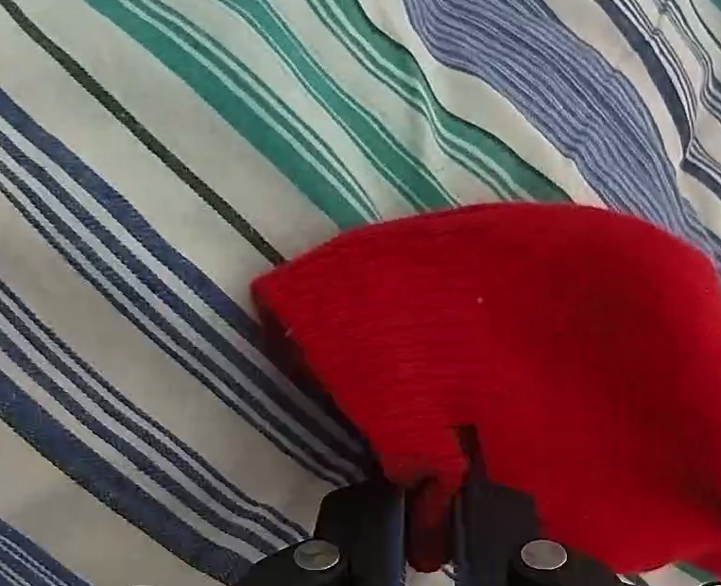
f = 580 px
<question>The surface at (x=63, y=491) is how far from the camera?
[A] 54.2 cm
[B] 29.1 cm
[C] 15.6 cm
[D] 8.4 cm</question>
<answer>[D]</answer>
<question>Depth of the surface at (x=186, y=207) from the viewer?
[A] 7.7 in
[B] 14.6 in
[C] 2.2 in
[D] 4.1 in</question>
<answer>[D]</answer>
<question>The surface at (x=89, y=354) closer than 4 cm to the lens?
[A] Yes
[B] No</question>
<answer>[B]</answer>
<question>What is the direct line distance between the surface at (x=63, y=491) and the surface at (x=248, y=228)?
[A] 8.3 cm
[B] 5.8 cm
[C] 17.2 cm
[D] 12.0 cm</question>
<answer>[B]</answer>
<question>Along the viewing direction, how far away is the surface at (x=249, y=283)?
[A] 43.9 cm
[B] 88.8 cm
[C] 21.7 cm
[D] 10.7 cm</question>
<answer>[D]</answer>
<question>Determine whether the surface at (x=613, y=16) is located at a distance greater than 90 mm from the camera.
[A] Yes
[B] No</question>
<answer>[A]</answer>
